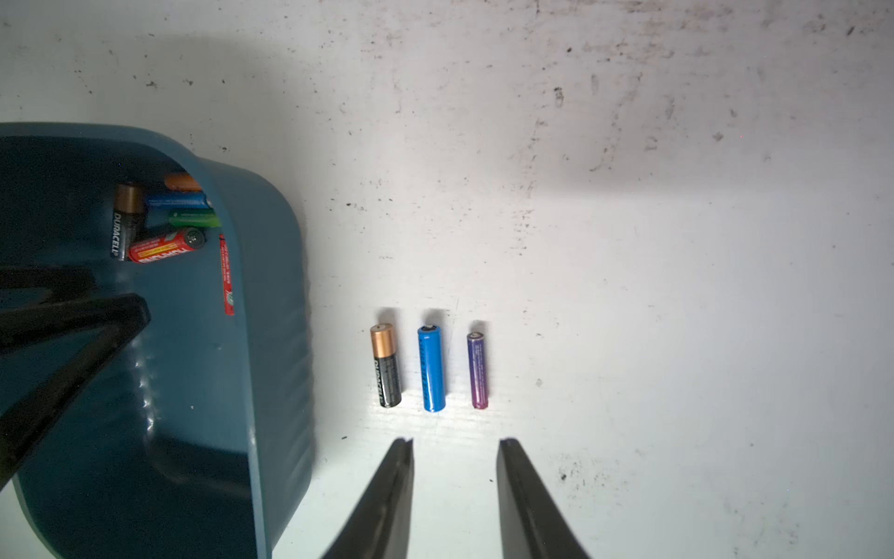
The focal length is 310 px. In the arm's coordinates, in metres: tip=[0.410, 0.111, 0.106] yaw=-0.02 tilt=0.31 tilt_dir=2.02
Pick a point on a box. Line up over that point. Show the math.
Box: at (271, 300)
Spot straight below the gripper: (470, 341)
Error right in the image ≈ -0.098 m
Error up in the image ≈ 0.028 m
Image right, in the arm's axes = (cos(yaw), sin(yaw)) = (cos(-0.02), sin(-0.02)) = (1.000, -0.020)
Image up, in the arm's axes = (-sin(yaw), cos(yaw)) = (0.020, 1.000)
Move = error right * image right + error up * image up = -0.098 * (1.000, -0.020) + 0.028 * (0.020, 1.000) = (-0.097, 0.030) m
New position = tip + move = (0.410, 0.111) + (-0.097, 0.030) = (0.313, 0.141) m
Distance to move = sqrt((-0.097)^2 + 0.030^2) = 0.102 m
Already lined up (within 0.02 m)? 0.102 >= 0.02, so no
